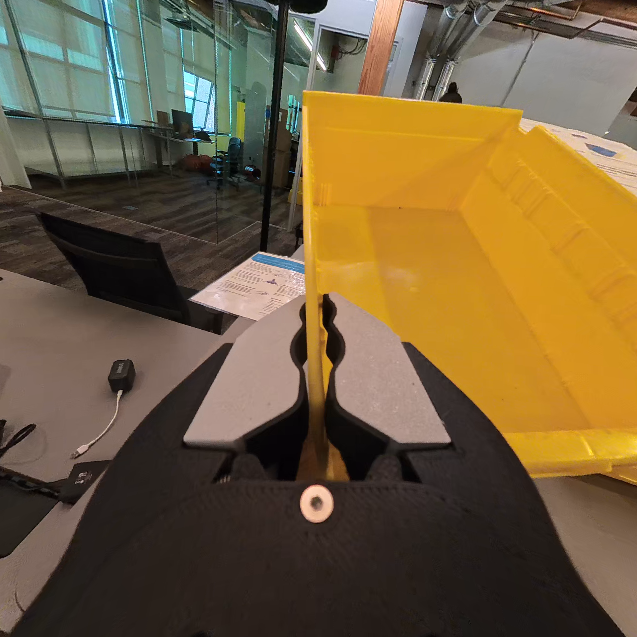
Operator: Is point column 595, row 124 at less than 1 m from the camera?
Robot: no
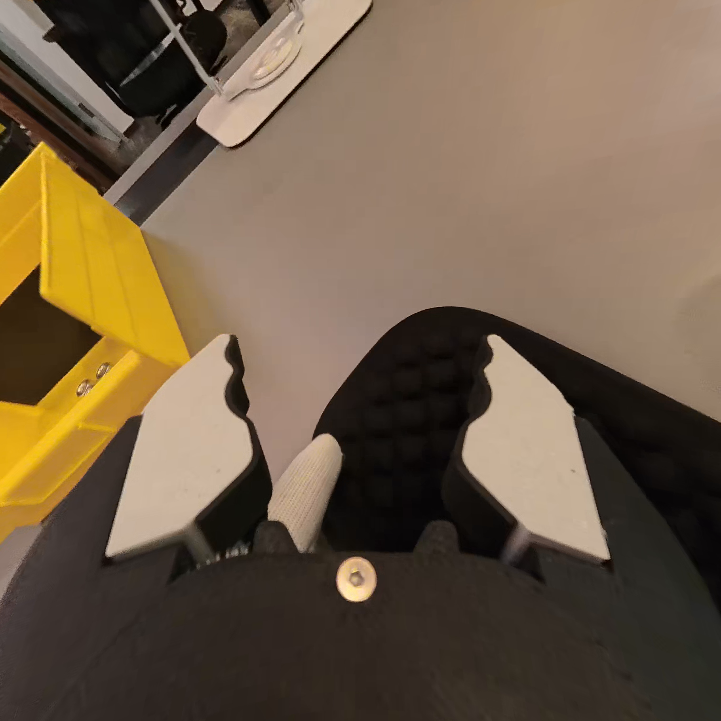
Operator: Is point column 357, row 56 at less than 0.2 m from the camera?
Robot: no
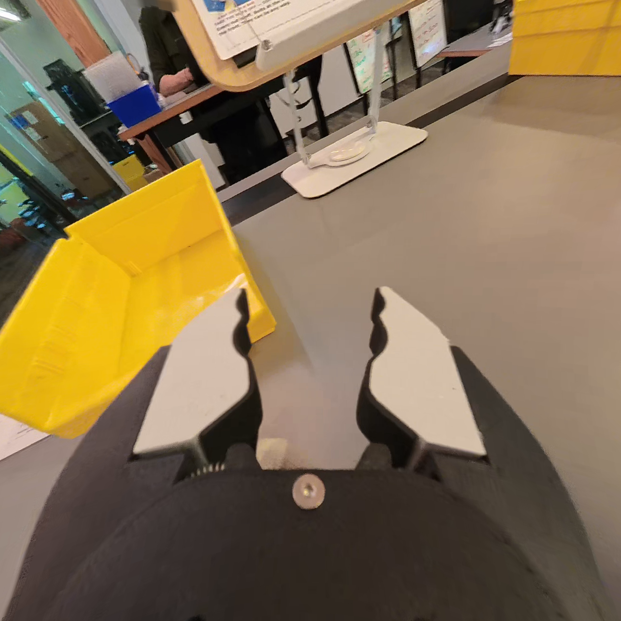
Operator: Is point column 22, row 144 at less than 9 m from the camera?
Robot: yes
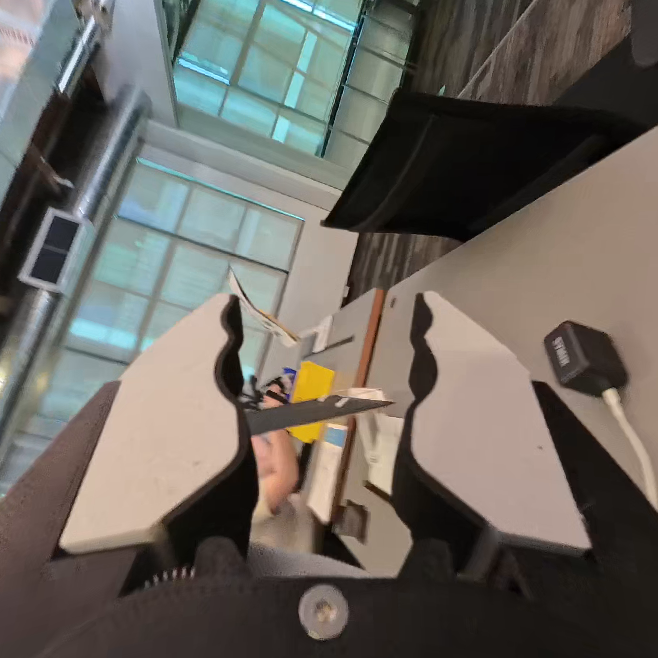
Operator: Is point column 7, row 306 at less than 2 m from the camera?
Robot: no
